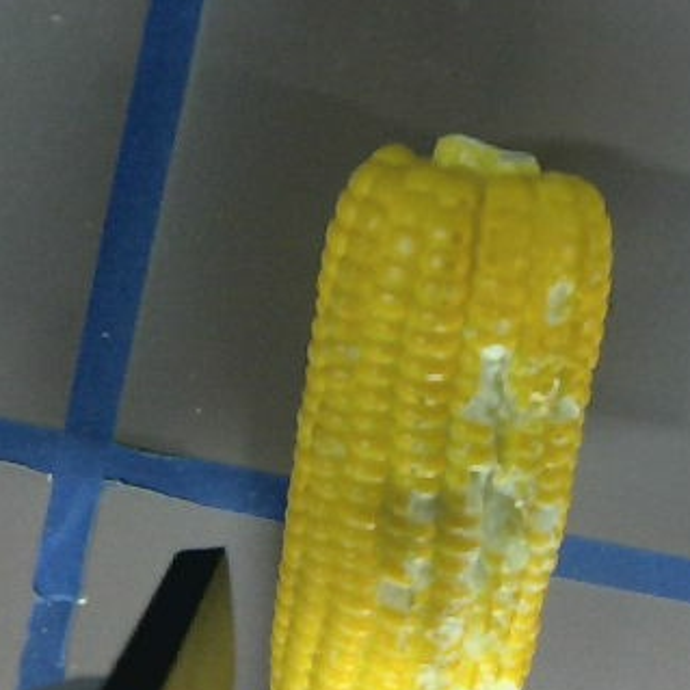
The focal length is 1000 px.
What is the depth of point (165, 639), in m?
0.12
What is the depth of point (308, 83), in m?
0.20
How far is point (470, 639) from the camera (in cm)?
17.0
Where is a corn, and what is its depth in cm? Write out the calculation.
Pixel: (461, 303)
Endpoints: (299, 418), (575, 458)
Span in the image = √((575 - 299)² + (458 - 418)²) = 279 px
Physical span ≈ 4.9 cm
Distance from the camera = focal length · physical span / span in the image = 1000 · 4.9 / 279 = 17.6 cm
